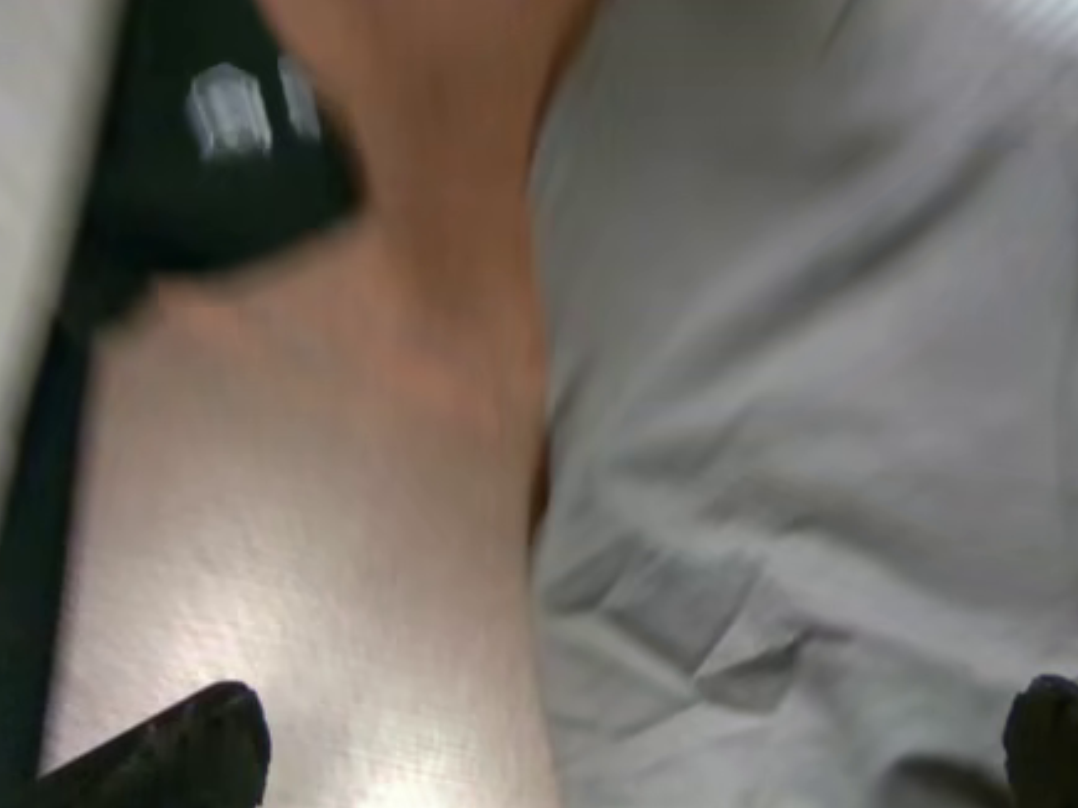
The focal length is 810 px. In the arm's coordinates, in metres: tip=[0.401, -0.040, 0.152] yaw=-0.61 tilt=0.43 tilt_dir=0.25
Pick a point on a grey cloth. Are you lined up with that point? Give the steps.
Grey cloth: at (990, 283)
Spot straight below the gripper: (486, 476)
Offset right in the picture ≈ 0.181 m
Offset up in the picture ≈ 0.064 m
Picture right, in the arm's axes = (cos(yaw), sin(yaw)) = (cos(-0.61), sin(-0.61)) = (0.820, -0.573)
Picture up, in the arm's axes = (-sin(yaw), cos(yaw)) = (0.573, 0.820)
Move = offset right · picture right + offset up · picture up = 0.181 · (0.820, -0.573) + 0.064 · (0.573, 0.820) = (0.185, -0.051) m
Target = tip + move = (0.401, -0.040) + (0.185, -0.051) = (0.586, -0.091) m
Distance to move = √(0.185² + (-0.051)²) = 0.192 m
Lined up (within 0.02 m)? 0.192 ≥ 0.02, so no
